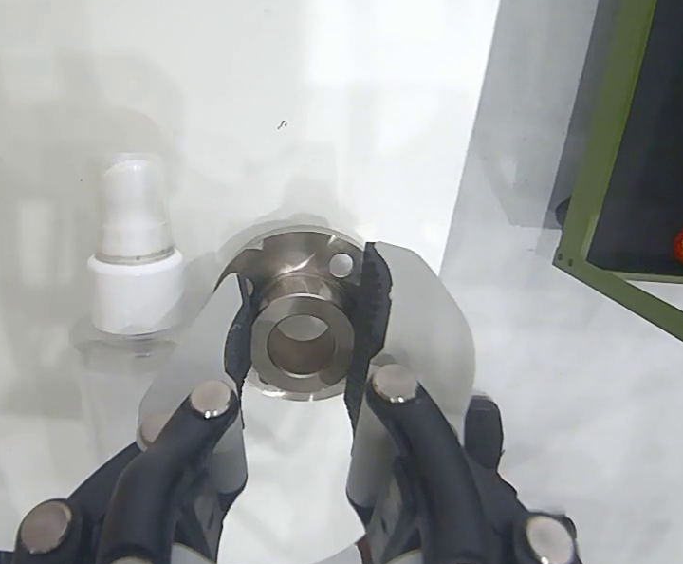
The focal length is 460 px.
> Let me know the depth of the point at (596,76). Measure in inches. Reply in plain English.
Roughly 28.9 inches from the viewpoint.
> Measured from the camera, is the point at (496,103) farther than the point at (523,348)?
No
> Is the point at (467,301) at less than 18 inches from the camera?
No
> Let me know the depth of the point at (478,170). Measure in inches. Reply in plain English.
That's 30.2 inches.
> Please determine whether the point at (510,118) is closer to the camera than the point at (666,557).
Yes
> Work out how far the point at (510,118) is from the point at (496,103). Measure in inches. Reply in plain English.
1.3 inches
